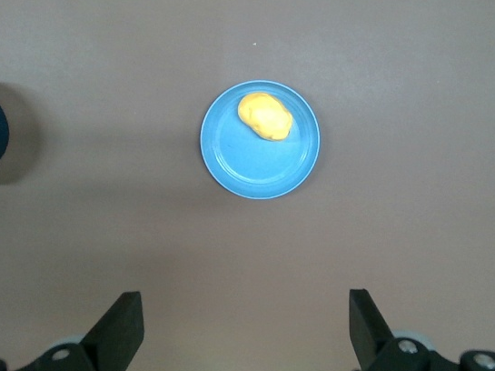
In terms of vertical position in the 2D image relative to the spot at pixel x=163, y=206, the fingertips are further down.
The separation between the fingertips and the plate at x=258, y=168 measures 445mm.
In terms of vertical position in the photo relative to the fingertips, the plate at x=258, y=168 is further up.
